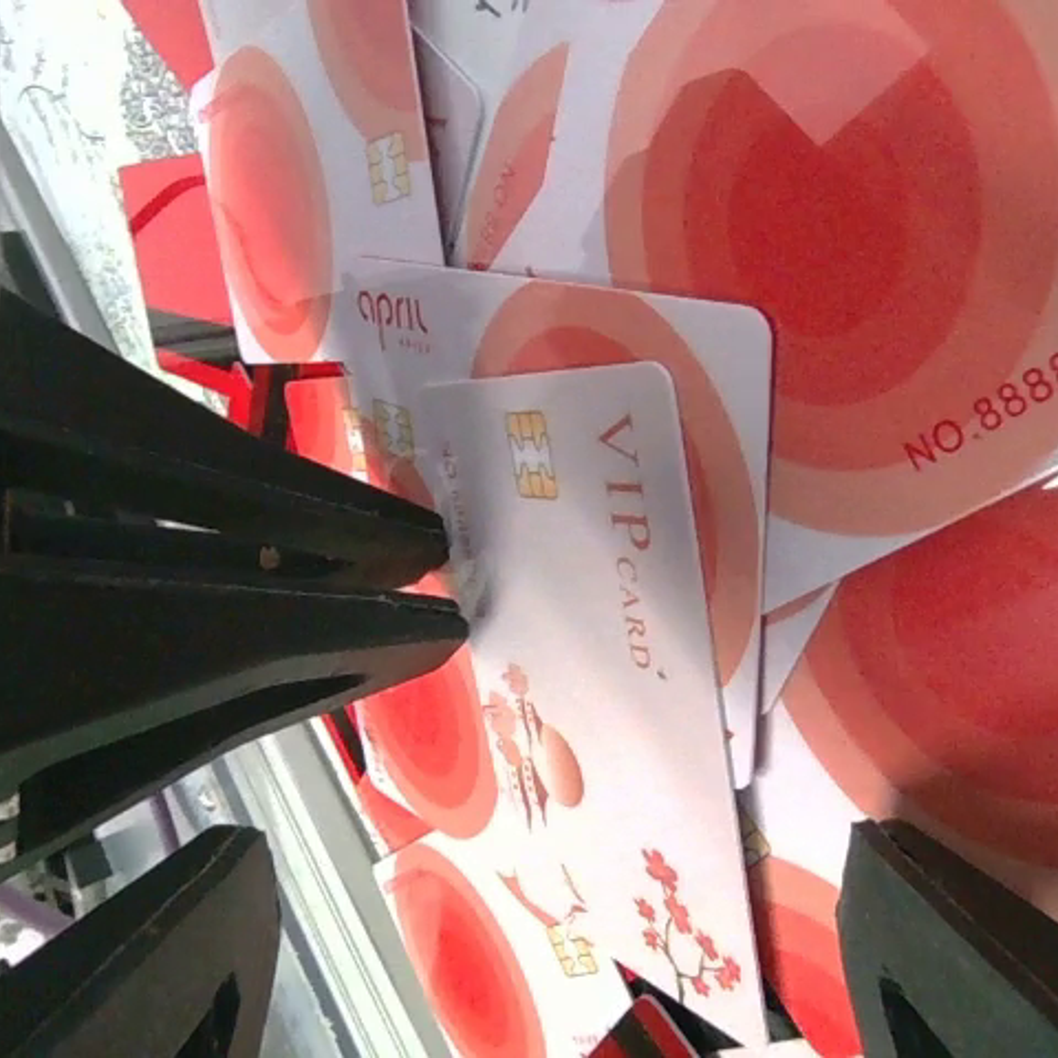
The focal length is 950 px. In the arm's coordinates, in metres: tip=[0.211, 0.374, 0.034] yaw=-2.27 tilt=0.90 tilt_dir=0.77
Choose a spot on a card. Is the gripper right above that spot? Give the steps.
Card: at (576, 560)
Going straight down, the gripper lands at: (732, 785)
Gap right in the image ≈ -0.027 m
Gap up in the image ≈ 0.019 m
Image right, in the arm's axes = (cos(yaw), sin(yaw)) = (cos(-2.27), sin(-2.27)) = (-0.644, -0.765)
Image up, in the arm's axes = (-sin(yaw), cos(yaw)) = (0.765, -0.644)
Move = gap right × image right + gap up × image up = -0.027 × (-0.644, -0.765) + 0.019 × (0.765, -0.644) = (0.032, 0.008) m
Goal = tip + move = (0.211, 0.374) + (0.032, 0.008) = (0.243, 0.382) m
Length of the move = √(0.032² + 0.008²) = 0.033 m
Lined up (within 0.02 m)? 0.033 ≥ 0.02, so no
